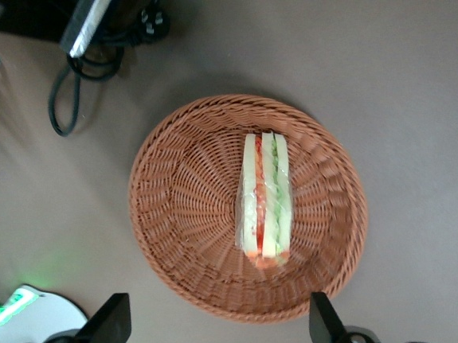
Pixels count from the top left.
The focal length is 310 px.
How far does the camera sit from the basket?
Approx. 42.5cm
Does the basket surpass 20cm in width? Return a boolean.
True
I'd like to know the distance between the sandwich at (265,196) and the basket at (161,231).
Approx. 18.5cm
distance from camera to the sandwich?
Approx. 31.4cm
